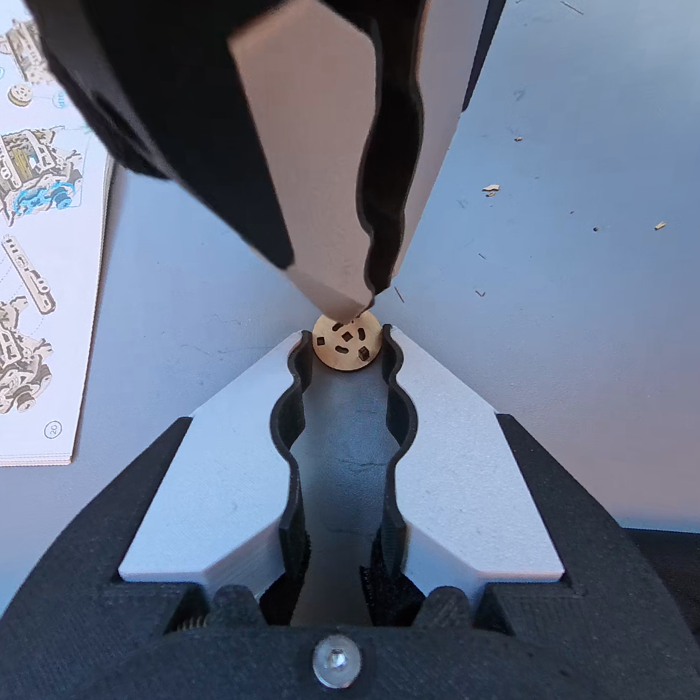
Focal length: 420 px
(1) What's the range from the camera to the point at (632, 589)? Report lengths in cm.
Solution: Somewhere near 5.9 cm.
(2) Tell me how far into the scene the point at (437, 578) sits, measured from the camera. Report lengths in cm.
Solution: The point at (437, 578) sits about 6.6 cm away.
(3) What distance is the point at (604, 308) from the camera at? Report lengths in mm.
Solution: That's 156 mm.
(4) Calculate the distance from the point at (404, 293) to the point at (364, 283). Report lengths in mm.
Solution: Estimated: 50 mm.
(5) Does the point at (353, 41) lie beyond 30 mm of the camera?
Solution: yep
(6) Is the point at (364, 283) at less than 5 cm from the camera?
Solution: nope
